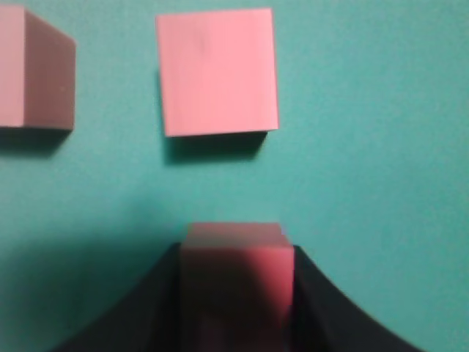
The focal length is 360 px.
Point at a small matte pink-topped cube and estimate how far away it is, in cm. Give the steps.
Position in the image: (217, 54)
Edges: (161, 75), (275, 68)
Span in the image = sqrt((275 - 161)^2 + (75 - 68)^2) = 114 px
Real span ≈ 2.9 cm
Depth = focal length * real span / span in the image = 360 * 2.9 / 114 = 9.2 cm
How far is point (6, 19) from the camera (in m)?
0.089
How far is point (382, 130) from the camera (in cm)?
11.8
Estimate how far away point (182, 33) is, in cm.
9.2
